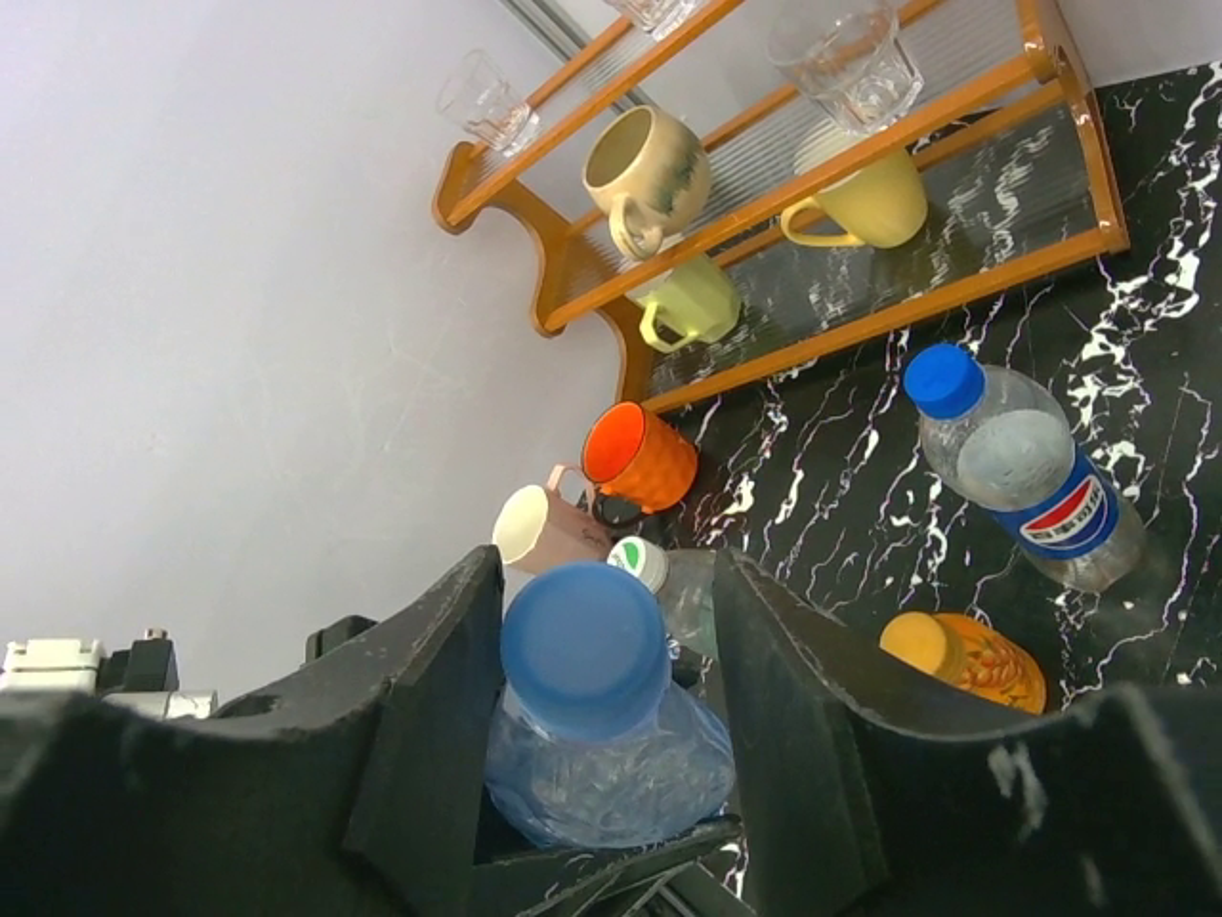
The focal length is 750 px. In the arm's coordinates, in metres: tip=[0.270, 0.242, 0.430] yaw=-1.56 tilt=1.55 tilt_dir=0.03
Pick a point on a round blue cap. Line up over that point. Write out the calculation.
Round blue cap: pixel (583, 631)
Going straight down, the gripper lands at: (625, 572)
Gap right in the picture ~ -0.009 m
Gap up in the picture ~ -0.011 m
Picture right, in the arm's axes = (cos(yaw), sin(yaw)) = (cos(-1.56), sin(-1.56)) = (0.011, -1.000)
Picture up, in the arm's axes = (-sin(yaw), cos(yaw)) = (1.000, 0.011)
Move = gap right * picture right + gap up * picture up = -0.009 * (0.011, -1.000) + (-0.011) * (1.000, 0.011) = (-0.011, 0.009) m
Goal = tip + move = (0.270, 0.242) + (-0.011, 0.009) = (0.259, 0.251) m
Distance to move = sqrt((-0.011)**2 + 0.009**2) = 0.014 m
Lined up to begin with (within 0.02 m)? 0.014 < 0.02, so yes
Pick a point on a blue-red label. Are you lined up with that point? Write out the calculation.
Blue-red label: pixel (1072, 524)
Going straight down, the gripper lands at: (625, 572)
Gap right in the picture ~ 0.036 m
Gap up in the picture ~ 0.137 m
Picture right, in the arm's axes = (cos(yaw), sin(yaw)) = (cos(-1.56), sin(-1.56)) = (0.011, -1.000)
Picture up, in the arm's axes = (-sin(yaw), cos(yaw)) = (1.000, 0.011)
Move = gap right * picture right + gap up * picture up = 0.036 * (0.011, -1.000) + 0.137 * (1.000, 0.011) = (0.137, -0.034) m
Goal = tip + move = (0.270, 0.242) + (0.137, -0.034) = (0.407, 0.208) m
Distance to move = sqrt(0.137**2 + (-0.034)**2) = 0.141 m
Lined up (within 0.02 m)? 0.141 >= 0.02, so no
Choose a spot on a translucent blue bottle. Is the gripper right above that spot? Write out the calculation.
Translucent blue bottle: pixel (583, 772)
Going straight down, the gripper lands at: (625, 572)
Gap right in the picture ~ -0.055 m
Gap up in the picture ~ -0.019 m
Picture right, in the arm's axes = (cos(yaw), sin(yaw)) = (cos(-1.56), sin(-1.56)) = (0.011, -1.000)
Picture up, in the arm's axes = (-sin(yaw), cos(yaw)) = (1.000, 0.011)
Move = gap right * picture right + gap up * picture up = -0.055 * (0.011, -1.000) + (-0.019) * (1.000, 0.011) = (-0.020, 0.055) m
Goal = tip + move = (0.270, 0.242) + (-0.020, 0.055) = (0.250, 0.297) m
Distance to move = sqrt((-0.020)**2 + 0.055**2) = 0.059 m
Lined up (within 0.02 m)? 0.059 >= 0.02, so no
